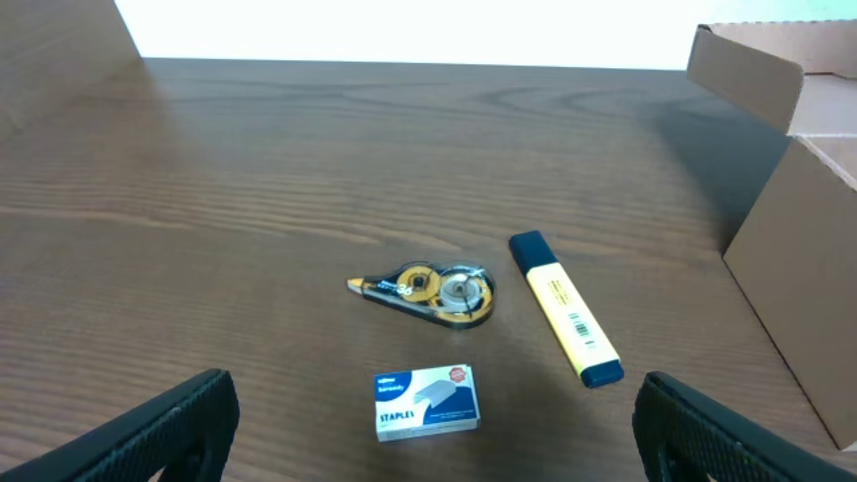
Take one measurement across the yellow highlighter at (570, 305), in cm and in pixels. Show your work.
Physical span ≈ 2.4 cm
Edges: (548, 318), (582, 299)
Apparent span = √((582 − 548)² + (318 − 299)²) = 39 px
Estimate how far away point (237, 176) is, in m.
0.403
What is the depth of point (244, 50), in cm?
60.4
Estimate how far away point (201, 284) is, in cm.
30.6
